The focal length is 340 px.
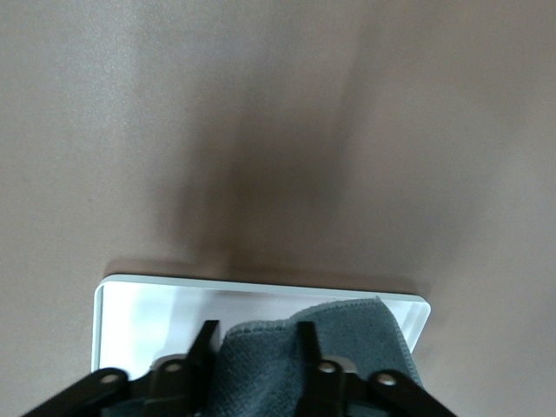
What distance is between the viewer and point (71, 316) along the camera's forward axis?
0.210 metres

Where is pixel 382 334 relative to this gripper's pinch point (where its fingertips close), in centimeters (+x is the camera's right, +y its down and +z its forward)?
(6.5, 0.3, 1.5)

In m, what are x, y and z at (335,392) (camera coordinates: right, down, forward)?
(0.016, 0.054, 0.100)

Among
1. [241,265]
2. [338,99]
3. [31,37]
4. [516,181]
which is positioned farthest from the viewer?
[516,181]

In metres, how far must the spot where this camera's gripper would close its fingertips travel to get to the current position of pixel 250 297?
0.068

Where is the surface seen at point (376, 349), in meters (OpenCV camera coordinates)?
(0.050, 0.071, 0.173)

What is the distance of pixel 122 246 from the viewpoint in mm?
199

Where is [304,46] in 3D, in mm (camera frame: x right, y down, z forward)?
(13, -88, 178)

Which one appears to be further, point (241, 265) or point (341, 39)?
point (241, 265)

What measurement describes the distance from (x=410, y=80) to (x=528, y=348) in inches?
11.71

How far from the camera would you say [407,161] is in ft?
0.713

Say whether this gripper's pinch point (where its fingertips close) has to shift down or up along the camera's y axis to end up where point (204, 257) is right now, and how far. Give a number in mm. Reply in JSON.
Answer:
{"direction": "up", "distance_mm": 33}

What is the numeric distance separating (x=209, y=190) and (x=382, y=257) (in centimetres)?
13.2

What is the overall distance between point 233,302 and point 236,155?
0.334 feet

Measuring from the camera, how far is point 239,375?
0.454 feet

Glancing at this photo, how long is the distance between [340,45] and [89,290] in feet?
0.675

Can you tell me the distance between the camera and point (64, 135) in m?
0.170

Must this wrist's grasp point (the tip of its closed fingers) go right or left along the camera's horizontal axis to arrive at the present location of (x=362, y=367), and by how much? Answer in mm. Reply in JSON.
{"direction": "right", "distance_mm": 51}

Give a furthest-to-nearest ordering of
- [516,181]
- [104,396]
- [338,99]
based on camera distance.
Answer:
[516,181]
[338,99]
[104,396]

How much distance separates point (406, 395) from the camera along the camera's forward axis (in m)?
0.099

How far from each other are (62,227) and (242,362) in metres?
0.128

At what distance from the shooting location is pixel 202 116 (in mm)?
181

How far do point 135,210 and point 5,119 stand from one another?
0.074 m

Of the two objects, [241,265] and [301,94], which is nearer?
[301,94]

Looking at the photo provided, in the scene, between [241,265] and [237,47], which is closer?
[237,47]

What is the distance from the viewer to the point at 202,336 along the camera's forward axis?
14.3 centimetres

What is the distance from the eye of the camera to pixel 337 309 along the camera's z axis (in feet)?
0.598
